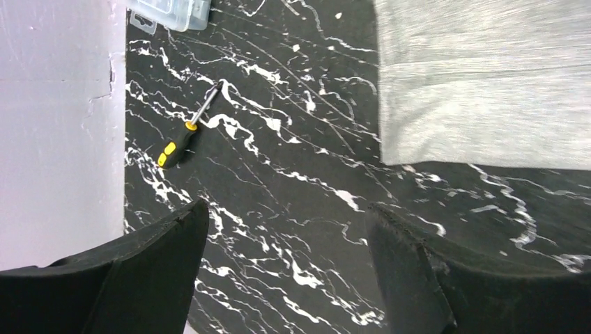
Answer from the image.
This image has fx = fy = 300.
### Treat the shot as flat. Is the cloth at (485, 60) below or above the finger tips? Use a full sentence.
The cloth at (485, 60) appears above the finger tips in the shot.

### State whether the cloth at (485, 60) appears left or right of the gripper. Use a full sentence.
In the photo, the cloth at (485, 60) is found to the right of the gripper.

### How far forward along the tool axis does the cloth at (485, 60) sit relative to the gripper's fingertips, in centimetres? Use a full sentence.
In the gripper's forward direction, the gap from the tips to the cloth at (485, 60) measures 11.7 centimetres.

